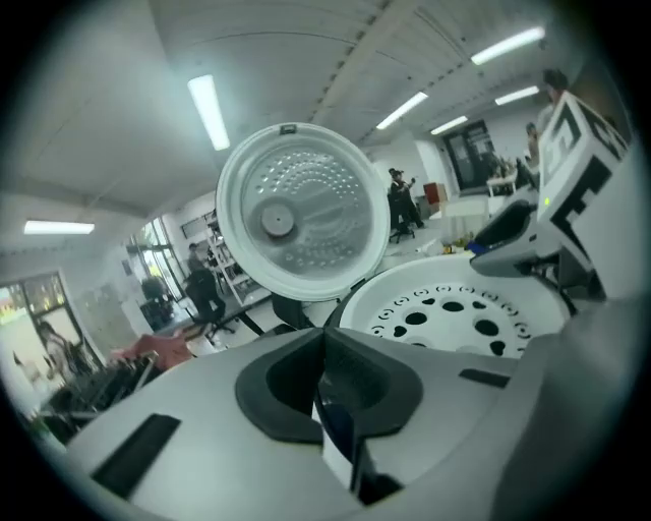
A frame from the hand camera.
straight-line distance the spot at pixel (234, 331) to the spot at pixel (372, 198) (cm) ... 271.2
the spot at pixel (258, 321) to the spot at pixel (287, 251) straight line (cm) ... 246.5
viewer distance to the spot at pixel (351, 272) (cm) ... 23.2
the spot at pixel (331, 201) to the spot at pixel (351, 272) dist (cm) ... 11.2
the spot at pixel (372, 198) z-depth (cm) ... 26.3
